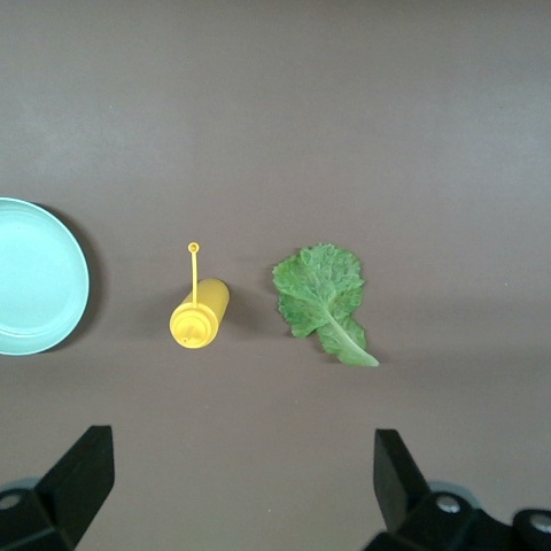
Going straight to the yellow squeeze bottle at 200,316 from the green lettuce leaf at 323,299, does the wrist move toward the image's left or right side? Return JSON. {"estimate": "left"}
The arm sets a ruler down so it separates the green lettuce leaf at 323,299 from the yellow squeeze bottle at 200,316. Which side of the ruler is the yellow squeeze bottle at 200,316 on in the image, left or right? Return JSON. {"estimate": "left"}
